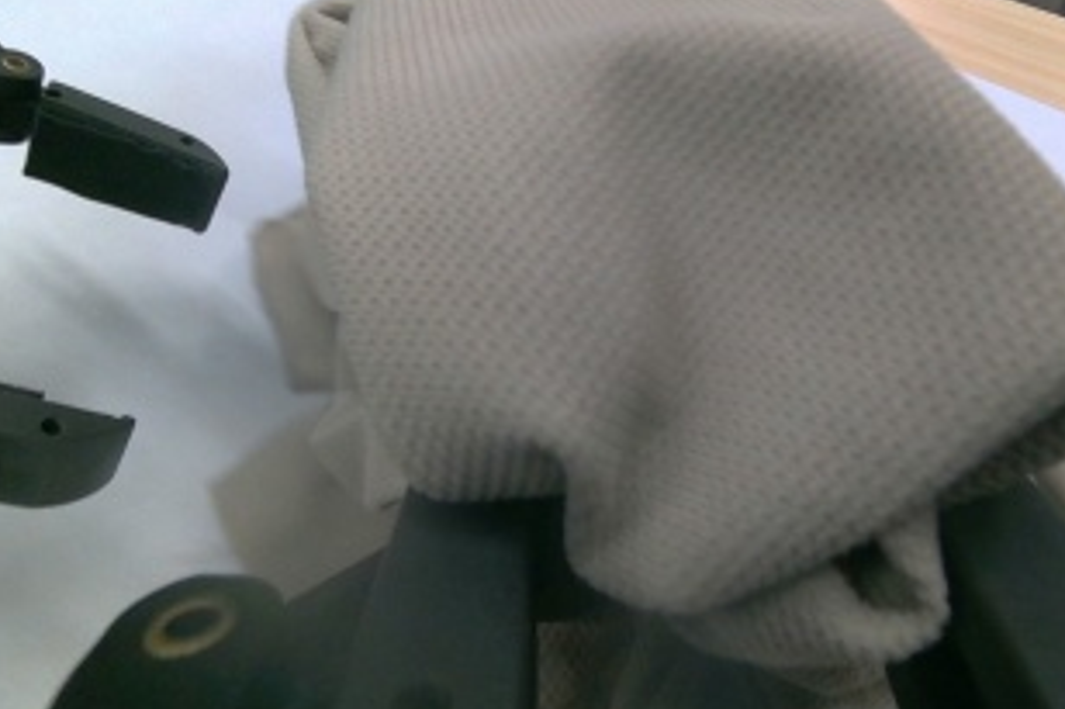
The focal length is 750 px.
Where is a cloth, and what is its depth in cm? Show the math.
Pixel: (707, 295)
Edge pixels: (482, 495), (888, 10)
Apparent size = √((888 − 482)² + (495 − 10)²) = 633 px
Physical size ≈ 5.8 cm
Distance = focal length × physical size ÷ apparent size = 750 × 5.8 ÷ 633 = 6.9 cm
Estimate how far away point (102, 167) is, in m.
0.177
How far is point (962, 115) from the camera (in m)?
0.062
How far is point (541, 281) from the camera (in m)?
0.064
